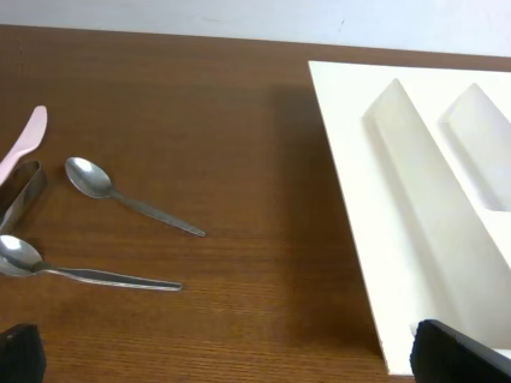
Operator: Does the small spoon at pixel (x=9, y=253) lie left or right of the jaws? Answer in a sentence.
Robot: Relative to the gripper, the small spoon at pixel (x=9, y=253) is on the left.
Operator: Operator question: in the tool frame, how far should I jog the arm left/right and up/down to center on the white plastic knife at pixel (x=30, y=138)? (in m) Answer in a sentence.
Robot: The in-plane displacement from the gripper axis to the white plastic knife at pixel (x=30, y=138) amounts to 0.197 meters to the left and 0.037 meters down.
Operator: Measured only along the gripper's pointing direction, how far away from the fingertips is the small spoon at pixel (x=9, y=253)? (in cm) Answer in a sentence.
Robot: For the fingertips to be even with the small spoon at pixel (x=9, y=253), the arm must advance 15.2 centimeters.
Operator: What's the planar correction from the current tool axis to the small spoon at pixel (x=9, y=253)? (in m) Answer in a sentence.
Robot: In the end effector's frame, pointing the fingers straight at the small spoon at pixel (x=9, y=253) calls for a shift of 0.152 meters to the left and 0.075 meters down.
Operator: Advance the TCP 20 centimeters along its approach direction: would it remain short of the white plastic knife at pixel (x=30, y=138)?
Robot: Yes
